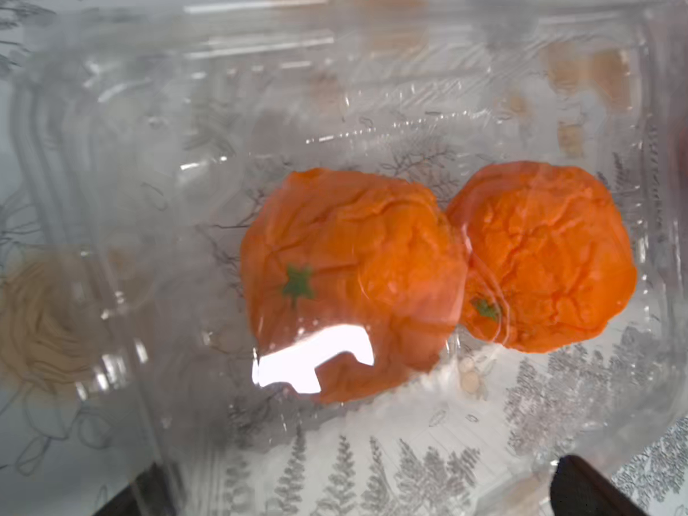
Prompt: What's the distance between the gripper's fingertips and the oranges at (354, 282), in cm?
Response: 4.5

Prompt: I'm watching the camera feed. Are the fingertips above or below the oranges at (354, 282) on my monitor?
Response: below

